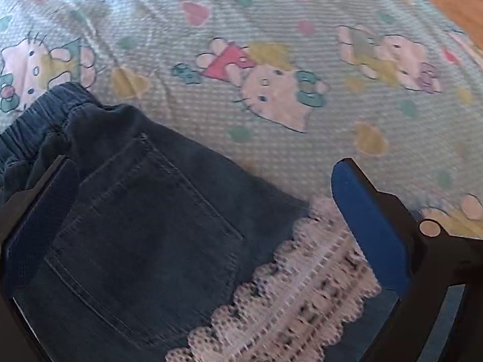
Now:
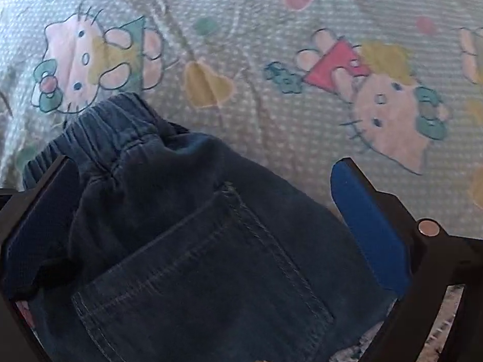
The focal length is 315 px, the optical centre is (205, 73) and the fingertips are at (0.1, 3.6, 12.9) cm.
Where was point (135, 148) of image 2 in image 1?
[78, 109]
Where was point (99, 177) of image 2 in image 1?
[53, 133]
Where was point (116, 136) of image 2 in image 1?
[65, 105]
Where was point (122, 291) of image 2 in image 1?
[72, 217]
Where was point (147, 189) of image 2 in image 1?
[88, 140]
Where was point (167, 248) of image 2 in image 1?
[103, 178]
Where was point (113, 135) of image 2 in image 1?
[63, 104]
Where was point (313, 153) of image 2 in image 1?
[212, 122]
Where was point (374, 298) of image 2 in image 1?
[276, 219]
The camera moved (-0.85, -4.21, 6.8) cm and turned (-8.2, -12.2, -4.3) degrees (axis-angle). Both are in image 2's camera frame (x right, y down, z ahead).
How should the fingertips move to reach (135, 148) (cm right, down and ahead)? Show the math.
Match in image 1: (78, 109)
Lens distortion: small
With the camera's turn undone = (78, 109) rotated by (8.2, 12.2, 4.3) degrees = (151, 56)
Shift in y = 56 − 148 = -92 px
Pixels from centre = 56 − 73 = -17 px
Depth = (focal length × move down − pixels from centre × move ahead) / shift = (315 × (-4.21) − (-17) × 6.8) / (-92) = (-1326.15 − (-115.6)) / (-92) = -1210.55 / (-92) = 13.2 cm
Right of the camera = (x − centre x) × depth / focal length = (135 − 205) × 13.2 / 315 = -2.9 cm
Down from the camera = (y − centre y) × depth / focal length = (148 − 73) × 13.2 / 315 = 3.1 cm
Offset = (right, down, depth) − fingertips = (-2.9, 3.1, 13.2) − (0.1, 3.6, 12.9) = (-3.0, -0.5, 0.3) cm
Between the fingers? maybe
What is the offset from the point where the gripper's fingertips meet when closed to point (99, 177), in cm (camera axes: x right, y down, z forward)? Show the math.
Match in image 1: (53, 133)
Lens distortion: noticeable, but triangulation still works here
With the camera's turn undone = (53, 133) rotated by (8.2, 12.2, 4.3) degrees = (129, 76)
Shift in y = 76 − 177 = -101 px
Pixels from centre = 76 − 73 = 3 px
Depth = (focal length × move down − pixels from centre × move ahead) / shift = (315 × (-4.21) − 3 × 6.8) / (-101) = (-1326.15 − 20.4) / (-101) = -1346.55 / (-101) = 13.3 cm
Right of the camera ≈ -4.9 cm
Down from the camera ≈ 4.8 cm
Offset = (right, down, depth) − fingertips = (-4.9, 4.8, 13.3) − (0.1, 3.6, 12.9) = (-5.0, 1.2, 0.4) cm
Between the fingers? maybe
